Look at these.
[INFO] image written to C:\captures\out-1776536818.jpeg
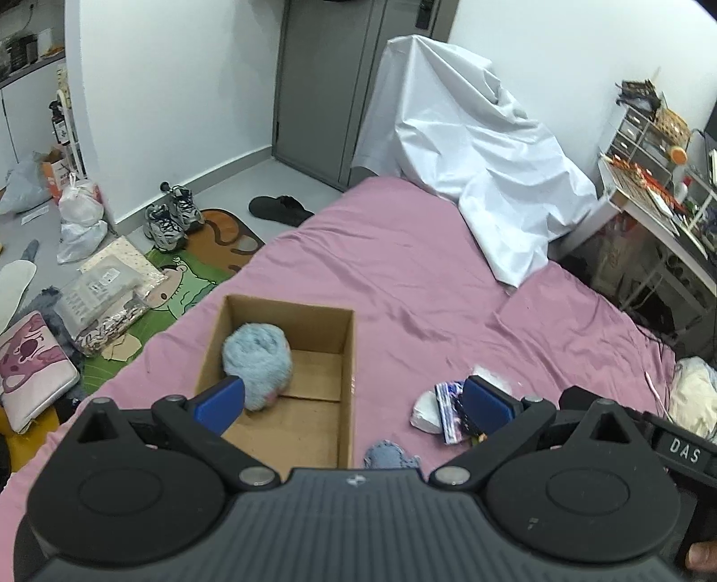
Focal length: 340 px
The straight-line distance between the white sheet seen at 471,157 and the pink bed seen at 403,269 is 43 centimeters.
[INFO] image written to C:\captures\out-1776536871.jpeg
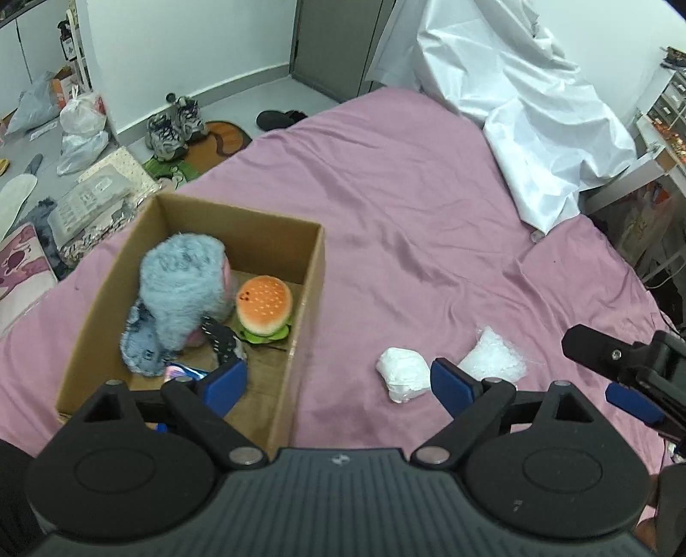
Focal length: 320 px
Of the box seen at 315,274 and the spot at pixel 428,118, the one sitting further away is the spot at pixel 428,118.
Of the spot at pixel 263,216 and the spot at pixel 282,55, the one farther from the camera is the spot at pixel 282,55.
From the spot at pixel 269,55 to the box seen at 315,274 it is 147 centimeters.
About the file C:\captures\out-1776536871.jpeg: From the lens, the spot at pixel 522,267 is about 35 centimeters away.
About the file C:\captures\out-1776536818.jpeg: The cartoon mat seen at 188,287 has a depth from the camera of 100 centimeters.
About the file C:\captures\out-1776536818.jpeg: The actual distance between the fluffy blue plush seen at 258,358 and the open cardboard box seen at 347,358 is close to 10 centimeters.
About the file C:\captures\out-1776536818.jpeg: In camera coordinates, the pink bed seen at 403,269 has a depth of 55 centimeters.
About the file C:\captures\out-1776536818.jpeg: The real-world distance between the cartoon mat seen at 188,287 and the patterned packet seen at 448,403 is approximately 93 centimeters.
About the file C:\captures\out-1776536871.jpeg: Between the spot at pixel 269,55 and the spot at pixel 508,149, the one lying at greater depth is the spot at pixel 269,55.
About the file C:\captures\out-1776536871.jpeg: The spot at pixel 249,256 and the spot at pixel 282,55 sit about 147 centimeters from each other.
